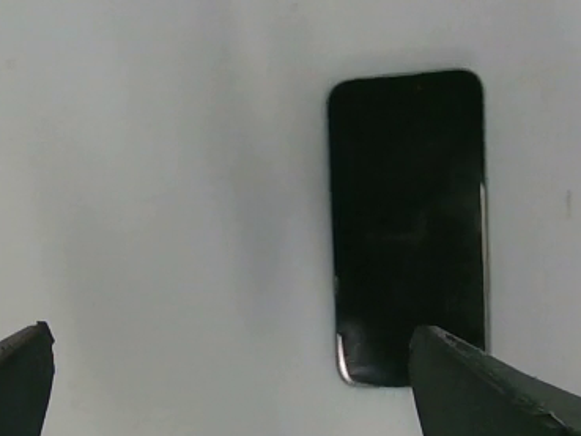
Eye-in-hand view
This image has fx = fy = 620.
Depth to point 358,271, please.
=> 298 millimetres
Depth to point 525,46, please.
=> 294 millimetres
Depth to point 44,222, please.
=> 322 millimetres
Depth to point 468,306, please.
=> 291 millimetres
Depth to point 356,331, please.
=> 298 millimetres
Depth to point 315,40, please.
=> 306 millimetres
